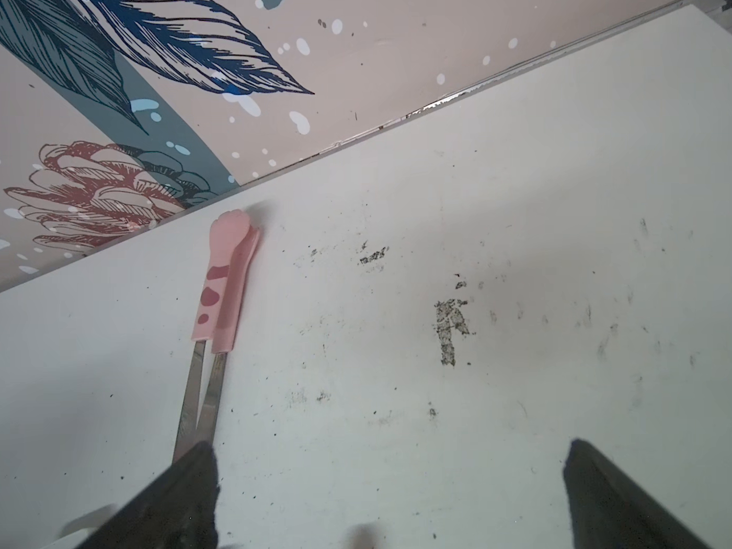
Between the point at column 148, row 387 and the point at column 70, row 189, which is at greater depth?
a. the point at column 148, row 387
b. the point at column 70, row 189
b. the point at column 70, row 189
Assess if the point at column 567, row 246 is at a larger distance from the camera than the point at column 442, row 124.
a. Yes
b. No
b. No
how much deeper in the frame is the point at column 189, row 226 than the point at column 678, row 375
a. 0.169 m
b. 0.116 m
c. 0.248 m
c. 0.248 m
